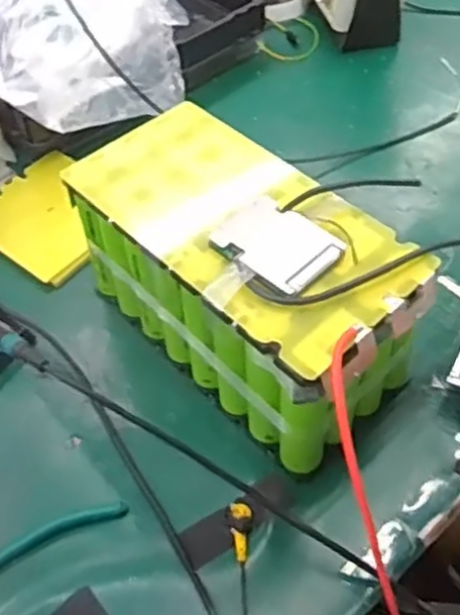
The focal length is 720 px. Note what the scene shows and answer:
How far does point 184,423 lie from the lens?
589 mm

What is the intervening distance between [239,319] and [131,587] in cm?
20.4

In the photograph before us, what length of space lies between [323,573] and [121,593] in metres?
0.14

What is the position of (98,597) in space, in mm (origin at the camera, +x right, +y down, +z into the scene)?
(-90, 196, 521)

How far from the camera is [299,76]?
0.87 m

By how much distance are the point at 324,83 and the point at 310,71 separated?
0.03m

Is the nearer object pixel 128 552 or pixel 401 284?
pixel 401 284

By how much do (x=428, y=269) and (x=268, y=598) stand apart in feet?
0.81

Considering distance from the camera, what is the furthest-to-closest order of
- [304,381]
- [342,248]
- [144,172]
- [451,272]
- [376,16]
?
[376,16] > [451,272] > [144,172] > [342,248] > [304,381]

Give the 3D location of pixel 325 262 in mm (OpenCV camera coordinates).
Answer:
(66, -32, 492)

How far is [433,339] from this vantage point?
613 millimetres

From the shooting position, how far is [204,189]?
573mm

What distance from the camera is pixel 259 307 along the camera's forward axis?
0.48 meters

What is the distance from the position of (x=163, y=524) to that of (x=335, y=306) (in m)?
0.21

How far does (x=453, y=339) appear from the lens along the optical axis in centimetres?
61.4

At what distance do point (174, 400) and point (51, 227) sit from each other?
0.754 feet

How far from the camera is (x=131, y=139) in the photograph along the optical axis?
60.1cm

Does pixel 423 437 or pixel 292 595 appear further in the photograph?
pixel 423 437

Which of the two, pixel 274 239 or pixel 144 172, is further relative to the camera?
pixel 144 172

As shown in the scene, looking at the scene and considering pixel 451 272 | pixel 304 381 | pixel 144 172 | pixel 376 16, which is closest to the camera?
pixel 304 381

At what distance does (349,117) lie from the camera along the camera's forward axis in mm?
812

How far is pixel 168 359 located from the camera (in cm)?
62.4

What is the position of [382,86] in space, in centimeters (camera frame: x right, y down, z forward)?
(18.8, -27.2, 85.1)
